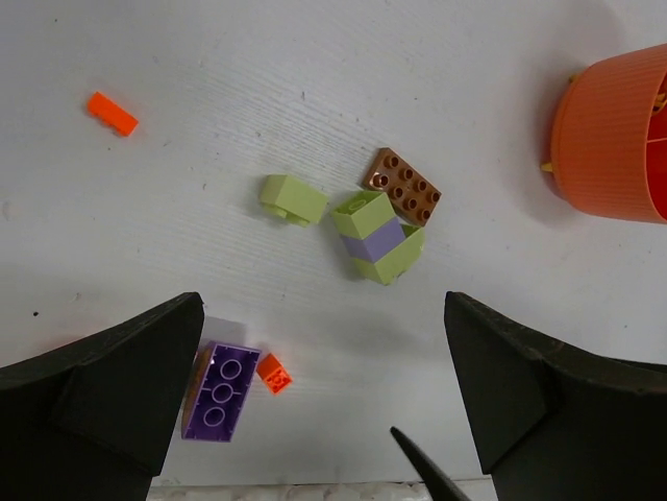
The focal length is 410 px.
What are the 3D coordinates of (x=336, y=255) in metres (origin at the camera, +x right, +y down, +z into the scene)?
(0.000, -0.001, 0.301)

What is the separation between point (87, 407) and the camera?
3.25 inches

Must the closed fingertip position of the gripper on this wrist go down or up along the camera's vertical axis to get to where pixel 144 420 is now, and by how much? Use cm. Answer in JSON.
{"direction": "down", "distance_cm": 2.7}

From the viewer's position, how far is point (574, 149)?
34.6 cm

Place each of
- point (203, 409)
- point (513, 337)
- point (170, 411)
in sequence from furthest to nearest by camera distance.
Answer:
1. point (203, 409)
2. point (170, 411)
3. point (513, 337)

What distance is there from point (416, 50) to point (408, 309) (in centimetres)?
20.2

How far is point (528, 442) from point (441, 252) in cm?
27.1

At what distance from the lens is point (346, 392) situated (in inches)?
12.91

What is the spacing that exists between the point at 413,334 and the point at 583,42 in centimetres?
32.4

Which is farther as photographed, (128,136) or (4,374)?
(128,136)

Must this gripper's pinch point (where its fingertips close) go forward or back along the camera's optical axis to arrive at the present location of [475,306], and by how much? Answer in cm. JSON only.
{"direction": "back", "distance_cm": 2.6}

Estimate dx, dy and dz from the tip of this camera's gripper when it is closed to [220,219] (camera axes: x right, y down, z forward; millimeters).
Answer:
(-67, -39, 108)

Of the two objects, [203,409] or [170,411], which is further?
[203,409]

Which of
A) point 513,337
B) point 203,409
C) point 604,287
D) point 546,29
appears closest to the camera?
point 513,337

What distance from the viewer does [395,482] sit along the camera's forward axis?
0.375 m

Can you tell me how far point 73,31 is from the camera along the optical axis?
0.205 m

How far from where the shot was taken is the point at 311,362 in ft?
1.008

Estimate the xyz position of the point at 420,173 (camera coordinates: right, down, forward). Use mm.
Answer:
(67, -66, 324)

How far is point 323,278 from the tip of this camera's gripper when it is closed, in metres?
0.150

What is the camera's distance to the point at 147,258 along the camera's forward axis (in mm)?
241

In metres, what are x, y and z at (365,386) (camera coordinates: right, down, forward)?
(0.024, 0.107, 0.335)

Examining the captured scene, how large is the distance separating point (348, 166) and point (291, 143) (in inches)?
1.82

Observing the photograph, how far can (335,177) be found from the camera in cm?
28.9

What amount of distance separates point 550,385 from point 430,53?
295 millimetres

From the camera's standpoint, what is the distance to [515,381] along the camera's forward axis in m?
0.092

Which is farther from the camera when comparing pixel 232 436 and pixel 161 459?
pixel 232 436

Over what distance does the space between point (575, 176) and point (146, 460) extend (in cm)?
37.9
